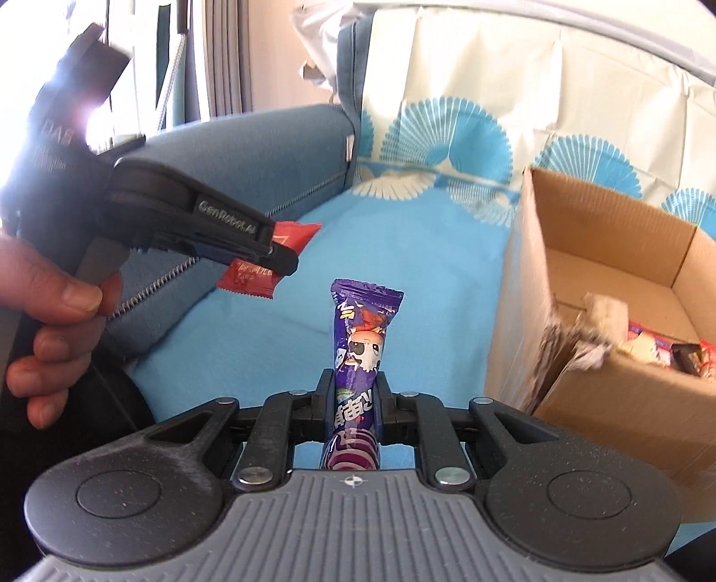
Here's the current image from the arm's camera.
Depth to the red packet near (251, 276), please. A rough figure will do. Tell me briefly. Around 22 cm.
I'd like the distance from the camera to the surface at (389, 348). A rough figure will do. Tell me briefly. It's 28 cm away.
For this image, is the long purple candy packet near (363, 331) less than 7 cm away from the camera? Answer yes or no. No.
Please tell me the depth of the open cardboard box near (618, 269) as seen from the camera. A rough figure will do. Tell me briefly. It's roughly 35 cm from the lens.
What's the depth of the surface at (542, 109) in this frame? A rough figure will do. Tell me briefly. 49 cm or so.
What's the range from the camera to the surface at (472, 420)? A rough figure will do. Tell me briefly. 8 cm, roughly.
